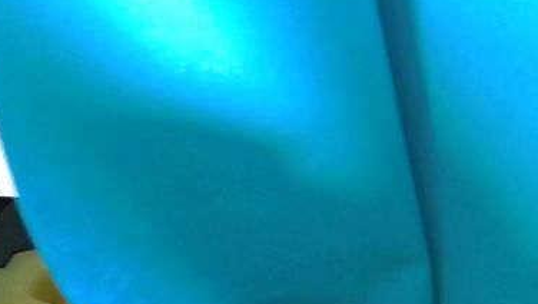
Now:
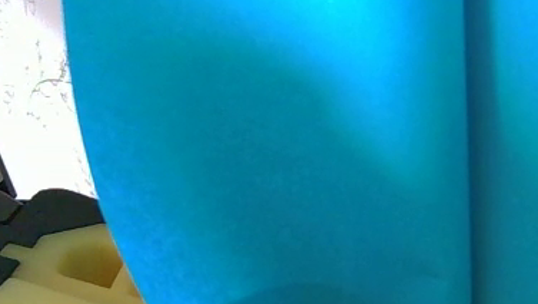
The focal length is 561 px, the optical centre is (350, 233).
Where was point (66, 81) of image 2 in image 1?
hidden
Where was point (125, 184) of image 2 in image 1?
moved
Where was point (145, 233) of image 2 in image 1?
moved
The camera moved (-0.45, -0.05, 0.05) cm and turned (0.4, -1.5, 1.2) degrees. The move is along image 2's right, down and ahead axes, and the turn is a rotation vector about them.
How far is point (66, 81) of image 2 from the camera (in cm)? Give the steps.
Match in image 1: hidden, so can't triangulate
Depth by eye ≈ 19.0 cm
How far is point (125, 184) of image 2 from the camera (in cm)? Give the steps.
Match in image 1: it moved, so can't triangulate
Depth by eye ≈ 5.9 cm
